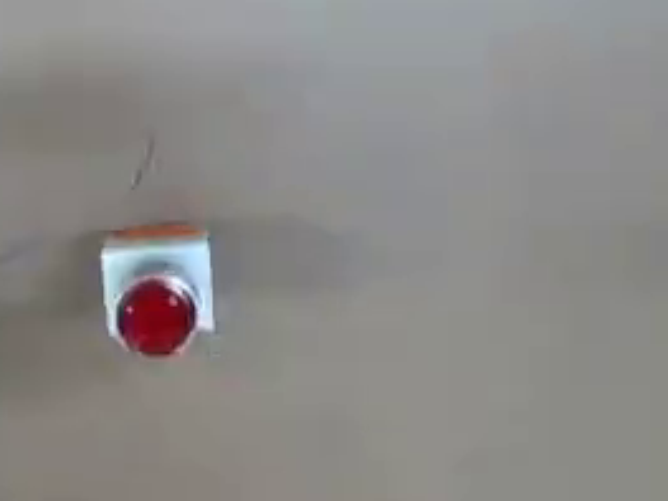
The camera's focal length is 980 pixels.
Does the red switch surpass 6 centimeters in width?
No
